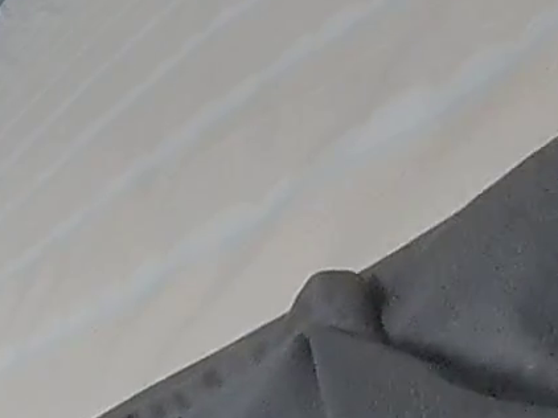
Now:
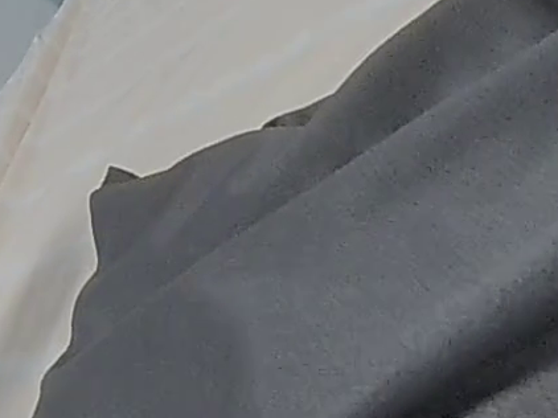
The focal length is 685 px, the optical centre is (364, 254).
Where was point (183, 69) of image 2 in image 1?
[36, 286]
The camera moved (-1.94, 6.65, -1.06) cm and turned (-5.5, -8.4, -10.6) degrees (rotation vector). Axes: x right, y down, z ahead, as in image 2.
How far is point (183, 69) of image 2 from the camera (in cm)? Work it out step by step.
Same point in image 1: (36, 286)
Lens distortion: too large to triangulate
Depth ≈ 41.5 cm
